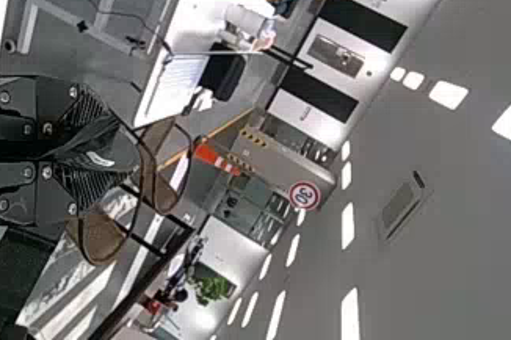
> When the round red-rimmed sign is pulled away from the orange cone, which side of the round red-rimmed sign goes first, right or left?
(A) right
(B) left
A
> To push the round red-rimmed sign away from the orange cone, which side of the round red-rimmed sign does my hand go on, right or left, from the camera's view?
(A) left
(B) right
A
